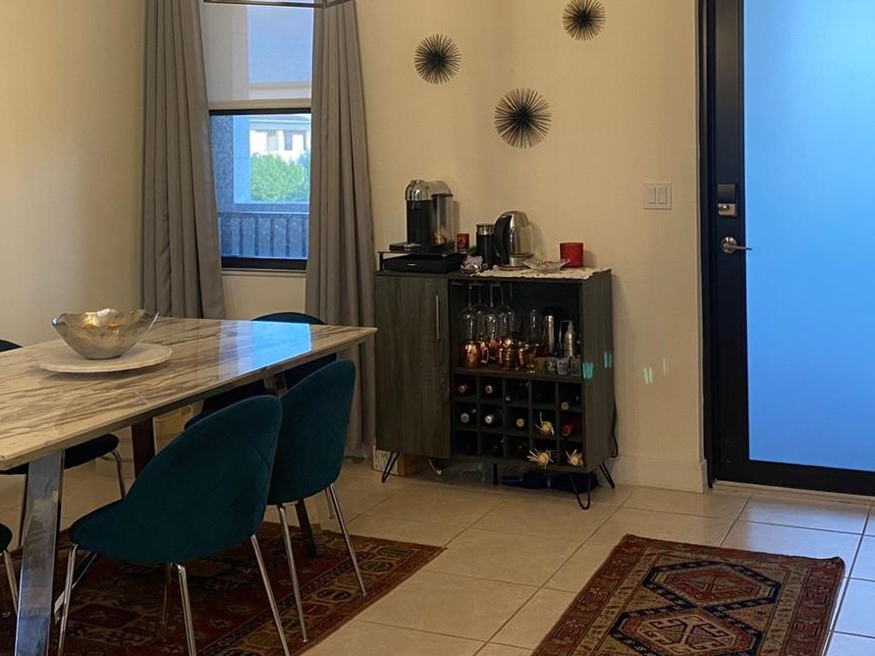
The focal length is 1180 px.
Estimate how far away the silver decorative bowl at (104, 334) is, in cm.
357.6
